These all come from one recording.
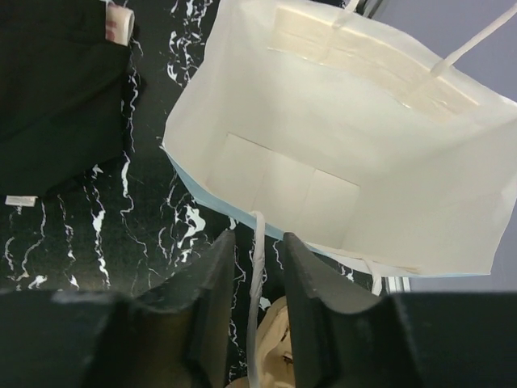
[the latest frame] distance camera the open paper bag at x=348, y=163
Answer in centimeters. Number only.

39.4

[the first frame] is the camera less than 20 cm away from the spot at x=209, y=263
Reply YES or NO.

YES

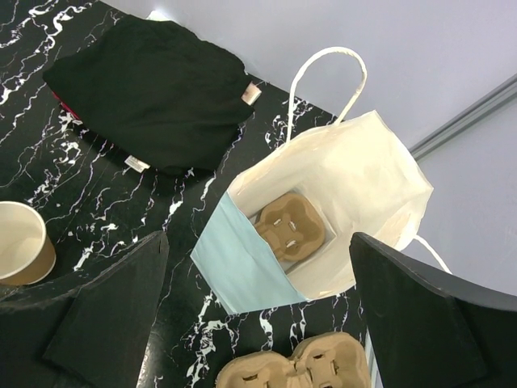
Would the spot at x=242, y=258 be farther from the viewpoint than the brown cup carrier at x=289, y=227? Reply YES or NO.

NO

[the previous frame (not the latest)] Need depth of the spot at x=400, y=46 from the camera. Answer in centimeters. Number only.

21.0

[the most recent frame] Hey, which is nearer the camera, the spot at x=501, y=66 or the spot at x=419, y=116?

spot at x=501, y=66

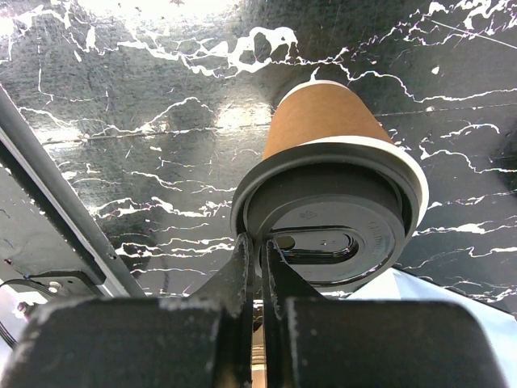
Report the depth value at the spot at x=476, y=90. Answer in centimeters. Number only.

20.6

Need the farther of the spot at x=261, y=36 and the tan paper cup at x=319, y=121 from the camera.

spot at x=261, y=36

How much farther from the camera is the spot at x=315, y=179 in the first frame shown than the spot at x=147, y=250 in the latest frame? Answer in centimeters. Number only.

10.5

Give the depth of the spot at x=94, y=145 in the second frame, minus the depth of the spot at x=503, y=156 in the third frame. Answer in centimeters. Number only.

28.0

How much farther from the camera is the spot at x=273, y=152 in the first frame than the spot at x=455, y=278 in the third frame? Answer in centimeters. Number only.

8.6

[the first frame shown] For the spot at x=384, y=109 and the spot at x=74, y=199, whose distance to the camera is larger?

spot at x=74, y=199

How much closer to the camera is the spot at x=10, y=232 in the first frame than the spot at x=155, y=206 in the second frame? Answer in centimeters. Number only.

11.2

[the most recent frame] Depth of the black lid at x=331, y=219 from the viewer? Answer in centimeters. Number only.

13.1

